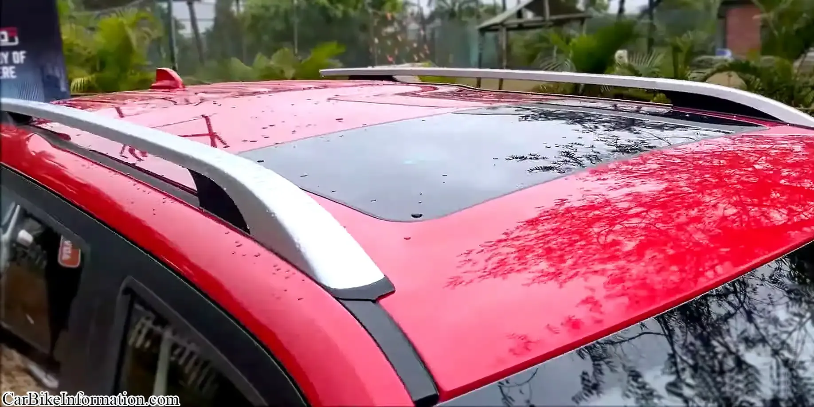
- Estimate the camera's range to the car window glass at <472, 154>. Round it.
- About 6 ft.
